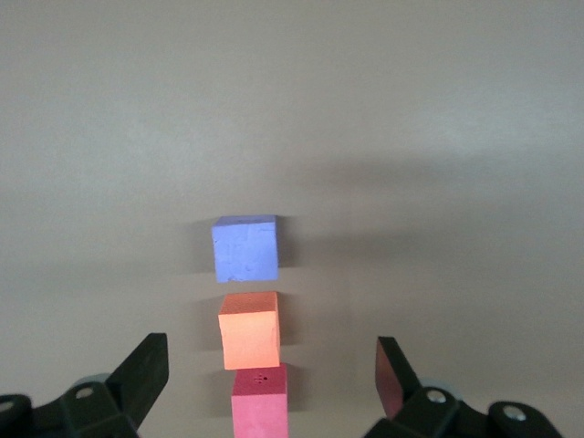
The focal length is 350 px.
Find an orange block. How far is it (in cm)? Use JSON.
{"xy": [249, 329], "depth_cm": 36.6}
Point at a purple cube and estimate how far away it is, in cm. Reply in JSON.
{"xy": [244, 249], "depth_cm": 35.5}
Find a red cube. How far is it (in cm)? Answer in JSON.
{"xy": [259, 402], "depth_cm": 38.4}
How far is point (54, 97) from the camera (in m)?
0.375
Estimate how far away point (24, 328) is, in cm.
41.9
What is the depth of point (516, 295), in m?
0.433
